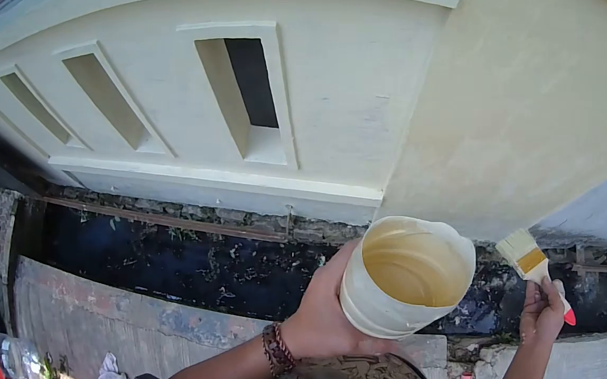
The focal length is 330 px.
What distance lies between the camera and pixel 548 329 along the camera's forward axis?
34.8 cm

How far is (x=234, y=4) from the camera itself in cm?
47.4

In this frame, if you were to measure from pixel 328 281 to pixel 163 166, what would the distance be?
3.385ft

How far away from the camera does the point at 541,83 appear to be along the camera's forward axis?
46.8 cm

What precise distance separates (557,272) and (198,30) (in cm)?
211.1

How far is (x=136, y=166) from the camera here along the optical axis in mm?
1179

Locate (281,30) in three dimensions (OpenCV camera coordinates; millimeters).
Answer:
(-51, -287, 540)

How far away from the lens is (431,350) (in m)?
1.17

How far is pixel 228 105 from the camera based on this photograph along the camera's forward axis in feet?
2.76

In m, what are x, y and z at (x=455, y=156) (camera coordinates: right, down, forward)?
(0.390, -0.090, 0.779)

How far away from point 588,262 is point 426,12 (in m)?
1.77

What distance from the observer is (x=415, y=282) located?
0.982 ft

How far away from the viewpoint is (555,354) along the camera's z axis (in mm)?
1039

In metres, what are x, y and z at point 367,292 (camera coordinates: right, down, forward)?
(0.042, 0.071, 0.213)

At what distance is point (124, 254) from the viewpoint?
1.69 m
